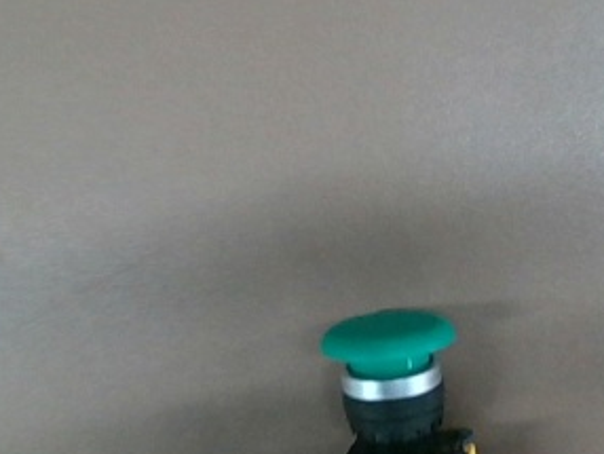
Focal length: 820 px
The longest side of the green-capped button at 387,343 is approximately 3.8 cm.
The image puts the green-capped button at 387,343 at a depth of 23.5 cm.
